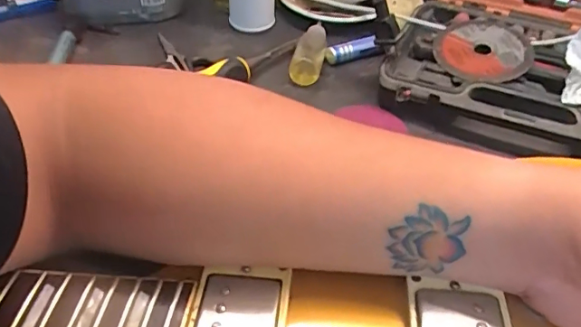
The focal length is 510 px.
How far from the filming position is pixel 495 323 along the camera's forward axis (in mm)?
229

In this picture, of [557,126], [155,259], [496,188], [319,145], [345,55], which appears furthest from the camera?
[345,55]

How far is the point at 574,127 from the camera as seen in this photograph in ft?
1.325

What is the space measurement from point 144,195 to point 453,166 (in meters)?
0.146

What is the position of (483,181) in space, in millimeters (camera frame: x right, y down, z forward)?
(84, 8, 220)

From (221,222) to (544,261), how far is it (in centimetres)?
14.5

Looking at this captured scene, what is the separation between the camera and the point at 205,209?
24.3cm

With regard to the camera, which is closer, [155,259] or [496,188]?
[496,188]

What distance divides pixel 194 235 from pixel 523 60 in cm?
36.2

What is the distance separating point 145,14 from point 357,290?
0.429 metres

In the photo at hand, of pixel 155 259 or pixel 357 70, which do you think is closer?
pixel 155 259

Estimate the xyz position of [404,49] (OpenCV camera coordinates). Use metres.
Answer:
(0.116, -0.117, 0.517)

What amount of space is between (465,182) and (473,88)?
23.8 cm

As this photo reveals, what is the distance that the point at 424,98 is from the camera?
42.9 cm

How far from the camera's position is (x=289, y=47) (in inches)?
19.87

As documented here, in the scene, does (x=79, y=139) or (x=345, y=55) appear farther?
(x=345, y=55)

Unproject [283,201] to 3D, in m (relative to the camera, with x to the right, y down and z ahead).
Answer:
(-0.003, 0.018, 0.240)

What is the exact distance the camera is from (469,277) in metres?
0.241

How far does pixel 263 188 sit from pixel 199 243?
4.6 centimetres

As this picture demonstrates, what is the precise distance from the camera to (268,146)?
0.232 m

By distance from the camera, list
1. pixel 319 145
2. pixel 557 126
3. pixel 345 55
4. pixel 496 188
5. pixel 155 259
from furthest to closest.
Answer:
pixel 345 55 → pixel 557 126 → pixel 155 259 → pixel 319 145 → pixel 496 188

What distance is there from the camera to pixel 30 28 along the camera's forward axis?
531 millimetres

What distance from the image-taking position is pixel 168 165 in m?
0.242
